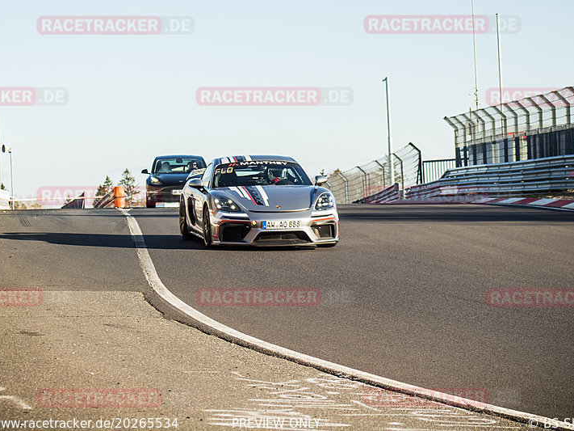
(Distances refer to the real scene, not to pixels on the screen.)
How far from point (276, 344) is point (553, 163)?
19360 mm

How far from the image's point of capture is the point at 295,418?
3667 millimetres

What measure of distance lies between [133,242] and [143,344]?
20.0 ft

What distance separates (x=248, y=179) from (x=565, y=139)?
15.4 metres

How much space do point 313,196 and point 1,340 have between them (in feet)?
18.8

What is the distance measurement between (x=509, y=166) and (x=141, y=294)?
20750mm

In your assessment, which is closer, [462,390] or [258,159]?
[462,390]

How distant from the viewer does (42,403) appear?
12.3ft

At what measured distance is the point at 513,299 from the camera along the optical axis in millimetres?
6743

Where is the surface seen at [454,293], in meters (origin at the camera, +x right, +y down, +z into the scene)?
(1.61, 0.75, 7.02)

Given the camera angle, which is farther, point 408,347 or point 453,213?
point 453,213

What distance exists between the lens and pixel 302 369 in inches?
180

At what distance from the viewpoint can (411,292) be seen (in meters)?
7.07

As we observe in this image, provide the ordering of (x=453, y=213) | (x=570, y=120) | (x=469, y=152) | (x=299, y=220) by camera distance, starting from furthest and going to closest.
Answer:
(x=469, y=152) → (x=570, y=120) → (x=453, y=213) → (x=299, y=220)

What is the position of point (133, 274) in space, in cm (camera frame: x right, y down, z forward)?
(-171, 66, 806)

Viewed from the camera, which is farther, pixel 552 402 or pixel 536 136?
pixel 536 136

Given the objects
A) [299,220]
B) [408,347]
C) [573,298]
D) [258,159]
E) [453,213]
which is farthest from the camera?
[453,213]

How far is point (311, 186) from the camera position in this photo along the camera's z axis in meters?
10.8

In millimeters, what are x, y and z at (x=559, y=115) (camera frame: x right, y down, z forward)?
(8573, -3146, 22898)

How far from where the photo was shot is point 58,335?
5218 mm

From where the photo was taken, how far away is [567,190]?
878 inches

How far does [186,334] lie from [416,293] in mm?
2557

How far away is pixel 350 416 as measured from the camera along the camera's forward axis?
147 inches
